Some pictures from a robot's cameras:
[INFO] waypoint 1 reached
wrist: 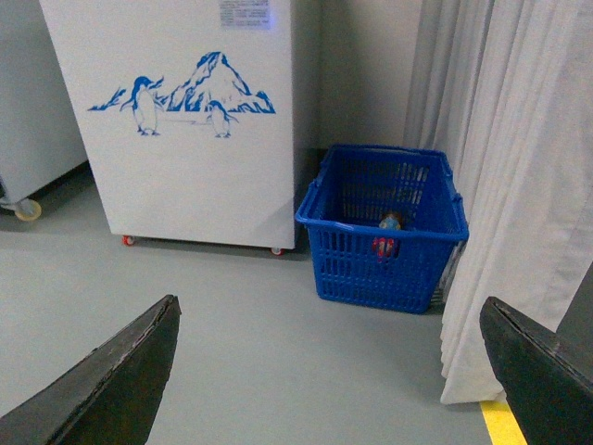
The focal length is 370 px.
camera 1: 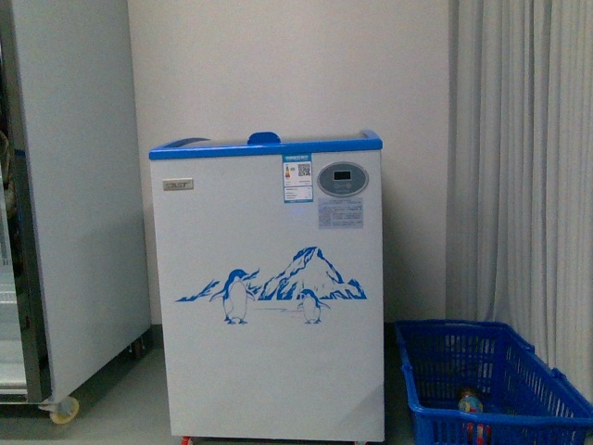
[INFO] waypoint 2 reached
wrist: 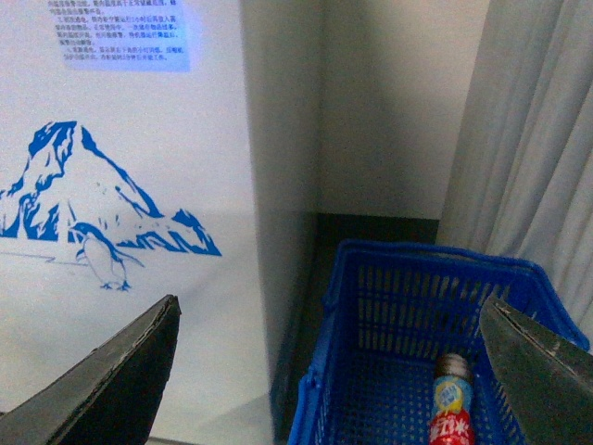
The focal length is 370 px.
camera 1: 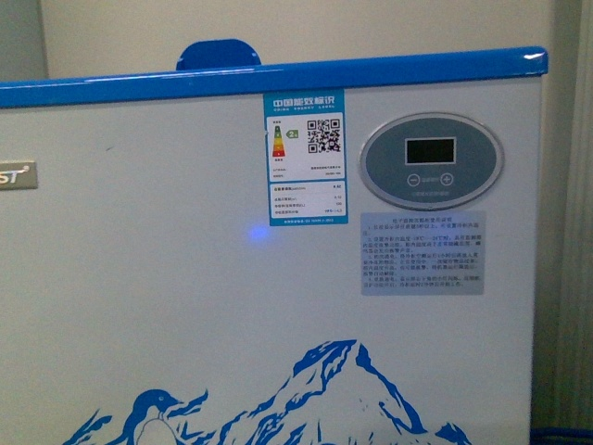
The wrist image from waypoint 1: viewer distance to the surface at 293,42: 0.71m
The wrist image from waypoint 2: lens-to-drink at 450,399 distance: 0.59m
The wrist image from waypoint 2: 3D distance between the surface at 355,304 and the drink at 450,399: 0.21m
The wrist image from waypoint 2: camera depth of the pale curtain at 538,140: 0.48m
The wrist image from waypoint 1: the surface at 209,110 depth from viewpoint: 0.78m
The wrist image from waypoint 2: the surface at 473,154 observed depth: 0.83m
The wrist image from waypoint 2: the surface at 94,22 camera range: 0.24m
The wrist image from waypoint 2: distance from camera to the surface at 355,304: 0.68m
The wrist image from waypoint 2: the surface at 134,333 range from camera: 0.08m
